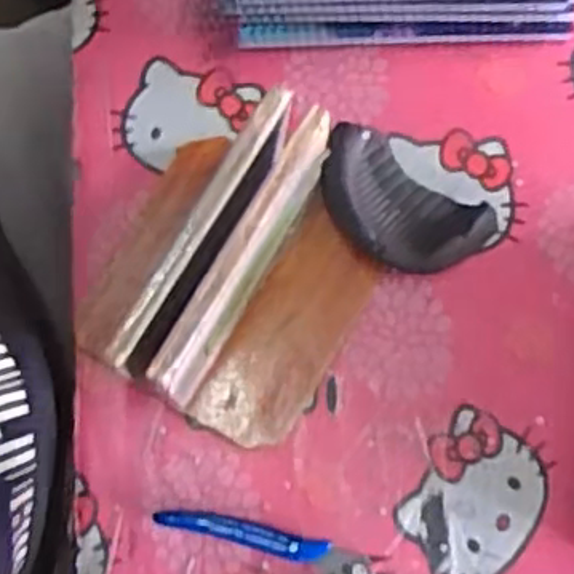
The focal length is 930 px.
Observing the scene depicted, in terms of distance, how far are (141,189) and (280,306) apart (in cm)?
10.7

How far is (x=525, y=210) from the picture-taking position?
550 mm

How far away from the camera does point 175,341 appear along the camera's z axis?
40.8 cm

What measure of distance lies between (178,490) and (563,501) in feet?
0.685

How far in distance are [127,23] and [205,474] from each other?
0.274 metres

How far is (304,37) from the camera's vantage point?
1.821 ft

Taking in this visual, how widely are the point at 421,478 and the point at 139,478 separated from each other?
0.502ft

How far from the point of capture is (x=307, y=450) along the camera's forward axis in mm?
515

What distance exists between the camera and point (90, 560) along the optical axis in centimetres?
49.6

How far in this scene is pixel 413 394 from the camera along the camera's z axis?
1.726ft

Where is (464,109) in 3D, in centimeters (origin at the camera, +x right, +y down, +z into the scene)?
(10.5, -10.6, 56.0)

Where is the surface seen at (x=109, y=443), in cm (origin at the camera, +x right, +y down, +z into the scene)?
(-9.7, 8.6, 50.8)

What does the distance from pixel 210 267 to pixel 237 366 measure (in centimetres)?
11.6

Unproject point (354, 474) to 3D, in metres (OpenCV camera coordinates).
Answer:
(0.036, 0.102, 0.514)

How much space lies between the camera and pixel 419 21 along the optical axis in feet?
1.803

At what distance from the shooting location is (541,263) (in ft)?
1.790

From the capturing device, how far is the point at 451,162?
0.554m

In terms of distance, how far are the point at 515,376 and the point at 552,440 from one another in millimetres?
39
